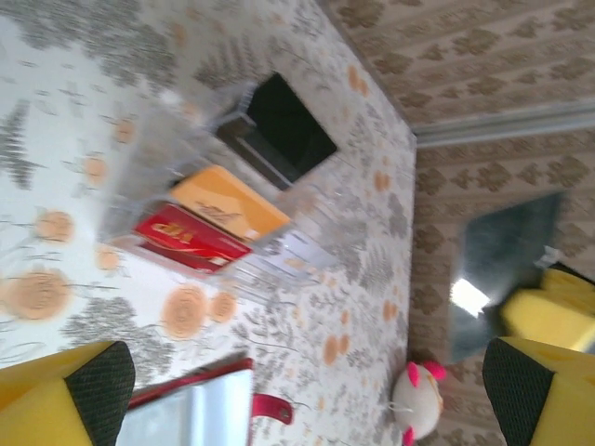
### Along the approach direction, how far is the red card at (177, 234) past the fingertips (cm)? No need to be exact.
Around 15 centimeters.

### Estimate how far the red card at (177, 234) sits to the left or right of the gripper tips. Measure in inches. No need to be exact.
3 inches left.

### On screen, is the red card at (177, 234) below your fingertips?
No.

